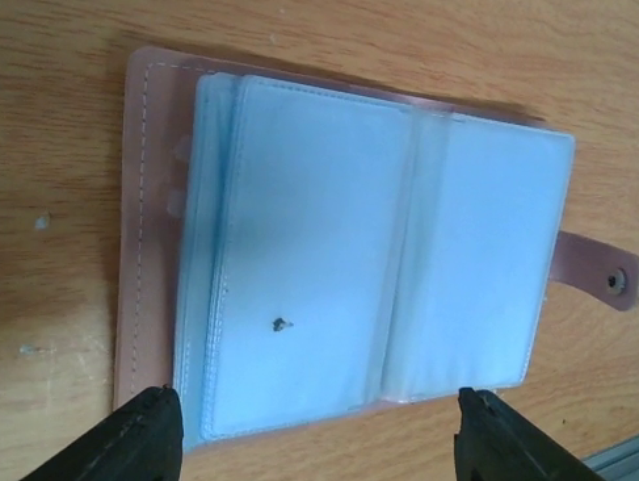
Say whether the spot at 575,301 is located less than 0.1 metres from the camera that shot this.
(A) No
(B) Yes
A
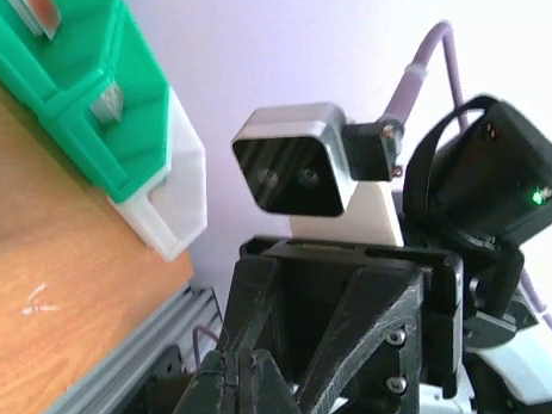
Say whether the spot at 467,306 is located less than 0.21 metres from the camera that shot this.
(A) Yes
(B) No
B
